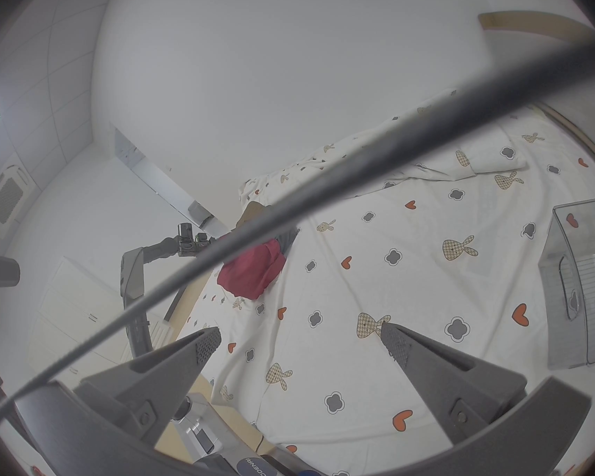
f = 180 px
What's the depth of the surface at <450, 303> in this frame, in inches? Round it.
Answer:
roughly 11 inches
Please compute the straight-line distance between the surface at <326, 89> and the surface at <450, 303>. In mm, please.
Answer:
roughly 1138 millimeters
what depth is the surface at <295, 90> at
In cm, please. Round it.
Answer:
roughly 90 centimeters
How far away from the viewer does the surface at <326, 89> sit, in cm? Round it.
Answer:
roughly 85 centimeters
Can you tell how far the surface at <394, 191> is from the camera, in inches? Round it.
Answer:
roughly 22 inches
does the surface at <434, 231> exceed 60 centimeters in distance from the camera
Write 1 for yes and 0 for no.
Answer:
0
